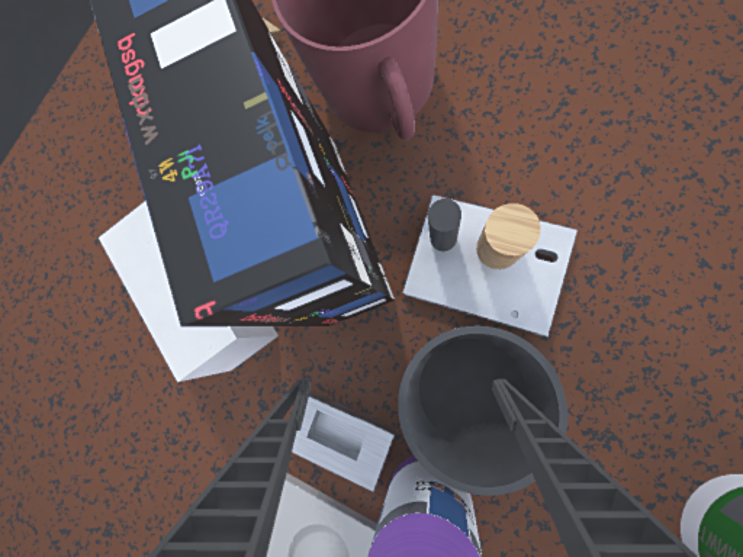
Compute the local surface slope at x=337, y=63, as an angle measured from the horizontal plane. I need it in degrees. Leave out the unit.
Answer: 90
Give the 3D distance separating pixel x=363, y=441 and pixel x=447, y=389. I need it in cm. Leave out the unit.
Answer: 6.7
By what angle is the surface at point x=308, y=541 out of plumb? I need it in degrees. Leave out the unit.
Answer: 90
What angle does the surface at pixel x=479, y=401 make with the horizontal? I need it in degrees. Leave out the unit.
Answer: 0
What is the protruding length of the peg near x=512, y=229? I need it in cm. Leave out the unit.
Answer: 4.9
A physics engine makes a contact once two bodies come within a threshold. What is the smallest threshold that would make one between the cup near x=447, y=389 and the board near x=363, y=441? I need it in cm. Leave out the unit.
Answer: 1.7
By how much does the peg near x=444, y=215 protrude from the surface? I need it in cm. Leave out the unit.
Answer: 5.5
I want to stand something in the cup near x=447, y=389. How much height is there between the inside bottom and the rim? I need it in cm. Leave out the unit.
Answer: 5.1
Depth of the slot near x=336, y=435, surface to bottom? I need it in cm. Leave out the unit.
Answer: 1.3
